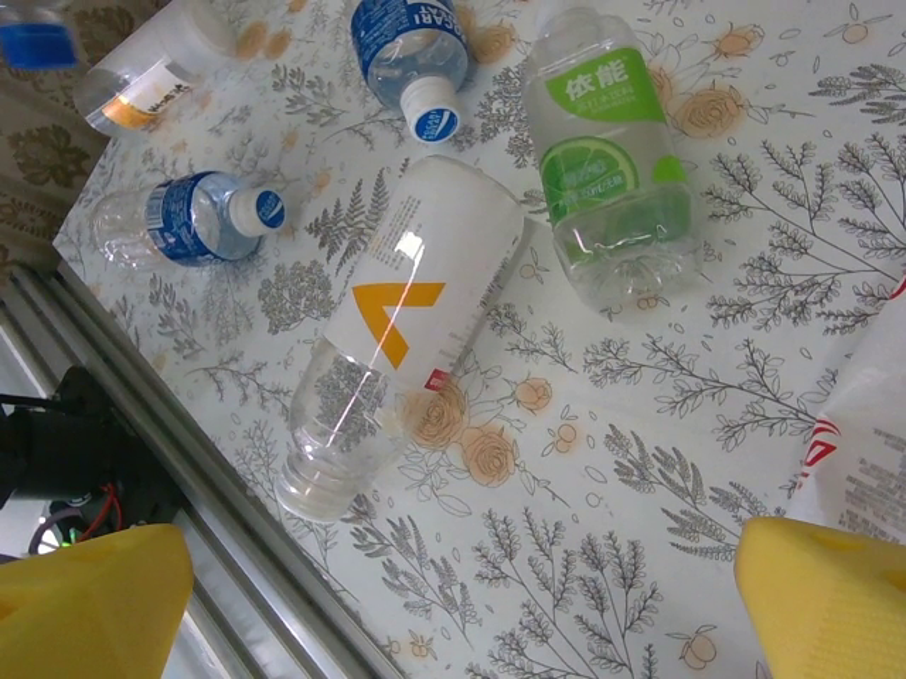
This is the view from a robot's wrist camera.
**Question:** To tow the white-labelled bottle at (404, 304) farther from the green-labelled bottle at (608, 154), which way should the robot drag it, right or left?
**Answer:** left

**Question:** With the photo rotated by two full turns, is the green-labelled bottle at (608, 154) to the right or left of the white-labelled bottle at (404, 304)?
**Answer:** right

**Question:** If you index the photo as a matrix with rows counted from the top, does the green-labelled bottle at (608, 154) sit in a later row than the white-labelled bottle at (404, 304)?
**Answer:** no

